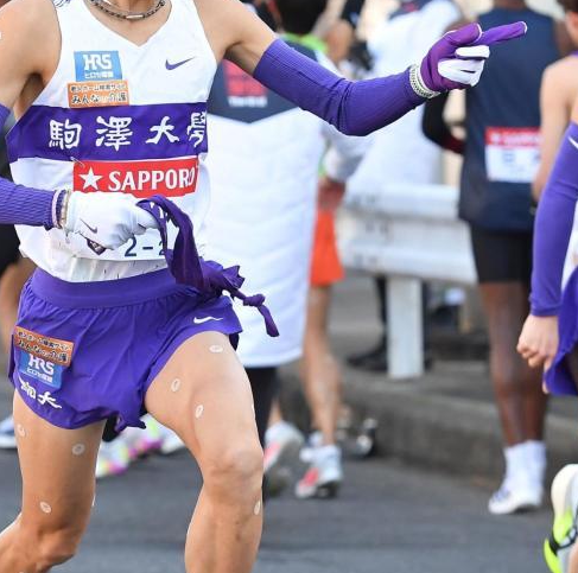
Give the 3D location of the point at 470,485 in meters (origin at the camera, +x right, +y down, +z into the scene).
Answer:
(0.72, 0.79, 21.09)

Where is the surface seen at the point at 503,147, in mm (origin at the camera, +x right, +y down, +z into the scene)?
(789, -510, 19616)

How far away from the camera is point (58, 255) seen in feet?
35.4

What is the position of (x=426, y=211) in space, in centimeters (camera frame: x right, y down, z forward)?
(60, -32, 2311)

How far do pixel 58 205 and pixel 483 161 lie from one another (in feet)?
32.5

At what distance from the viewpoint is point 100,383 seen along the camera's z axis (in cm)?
1078

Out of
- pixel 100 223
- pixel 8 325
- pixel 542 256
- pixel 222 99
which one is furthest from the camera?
pixel 8 325

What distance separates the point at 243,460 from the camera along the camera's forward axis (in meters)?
10.3

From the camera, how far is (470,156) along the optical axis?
19850mm

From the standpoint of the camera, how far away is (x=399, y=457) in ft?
73.6

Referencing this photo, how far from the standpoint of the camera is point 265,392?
1881cm

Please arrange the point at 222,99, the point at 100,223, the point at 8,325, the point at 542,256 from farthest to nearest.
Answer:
the point at 8,325 → the point at 222,99 → the point at 542,256 → the point at 100,223

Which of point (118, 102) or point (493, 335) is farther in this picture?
point (493, 335)

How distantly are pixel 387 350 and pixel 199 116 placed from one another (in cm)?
1376

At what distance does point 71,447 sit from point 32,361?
0.66ft

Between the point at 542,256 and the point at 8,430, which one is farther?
the point at 8,430

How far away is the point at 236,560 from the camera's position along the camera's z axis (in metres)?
10.5

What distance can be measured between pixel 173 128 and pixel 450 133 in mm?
9726

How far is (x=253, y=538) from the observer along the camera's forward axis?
10513mm

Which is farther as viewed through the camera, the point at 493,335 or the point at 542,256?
the point at 493,335

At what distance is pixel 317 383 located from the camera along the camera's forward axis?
20.9 meters

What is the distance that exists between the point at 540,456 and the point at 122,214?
9.87m

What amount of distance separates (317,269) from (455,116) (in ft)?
29.9
